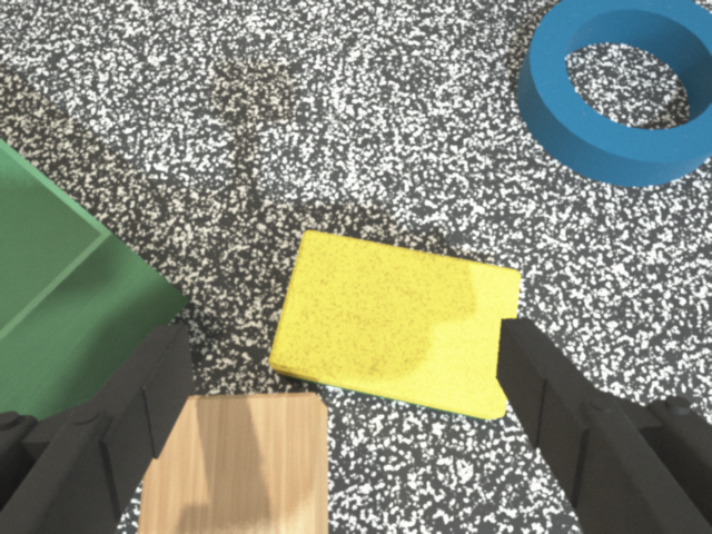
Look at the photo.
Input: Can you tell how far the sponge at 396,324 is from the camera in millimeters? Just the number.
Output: 216
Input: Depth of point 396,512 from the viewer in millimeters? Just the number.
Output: 215
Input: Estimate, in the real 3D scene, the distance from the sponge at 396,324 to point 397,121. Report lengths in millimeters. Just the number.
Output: 122
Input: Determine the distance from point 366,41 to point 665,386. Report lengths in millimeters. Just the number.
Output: 239
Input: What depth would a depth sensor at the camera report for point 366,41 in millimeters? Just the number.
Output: 299
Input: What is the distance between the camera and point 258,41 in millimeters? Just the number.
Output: 300
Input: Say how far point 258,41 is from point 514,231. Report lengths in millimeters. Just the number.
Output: 184
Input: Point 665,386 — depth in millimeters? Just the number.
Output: 230
